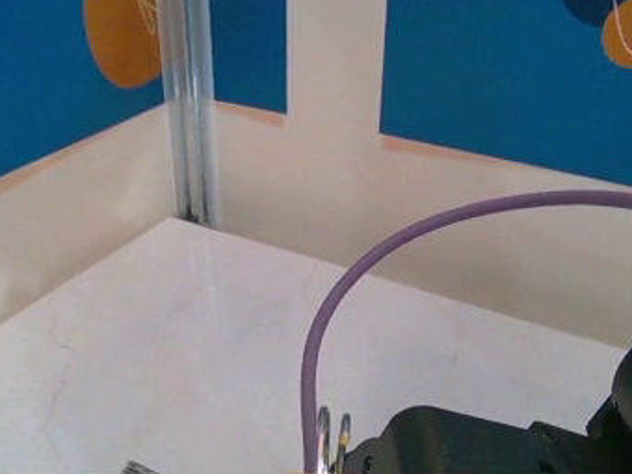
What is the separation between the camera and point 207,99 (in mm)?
847

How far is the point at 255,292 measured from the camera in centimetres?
72.4

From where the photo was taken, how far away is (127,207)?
819 millimetres

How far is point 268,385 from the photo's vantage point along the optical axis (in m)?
0.604

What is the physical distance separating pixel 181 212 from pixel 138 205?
79 millimetres

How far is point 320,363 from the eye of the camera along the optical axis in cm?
63.0

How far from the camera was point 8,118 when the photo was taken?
0.648 m

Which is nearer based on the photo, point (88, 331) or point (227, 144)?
point (88, 331)

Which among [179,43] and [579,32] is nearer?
[579,32]

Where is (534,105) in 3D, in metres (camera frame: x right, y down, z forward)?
(0.199, -0.120, 0.667)

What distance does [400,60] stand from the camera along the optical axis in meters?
0.714

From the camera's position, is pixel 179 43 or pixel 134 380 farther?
pixel 179 43

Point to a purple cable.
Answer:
[447,220]

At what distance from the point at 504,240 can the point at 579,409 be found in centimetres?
20.7

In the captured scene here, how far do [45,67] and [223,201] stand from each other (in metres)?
0.293

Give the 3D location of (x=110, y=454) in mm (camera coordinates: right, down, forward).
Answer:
(-151, 160, 533)

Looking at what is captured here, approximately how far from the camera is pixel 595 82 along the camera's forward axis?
2.077ft

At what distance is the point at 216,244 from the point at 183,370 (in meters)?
0.217

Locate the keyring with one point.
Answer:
[324,452]
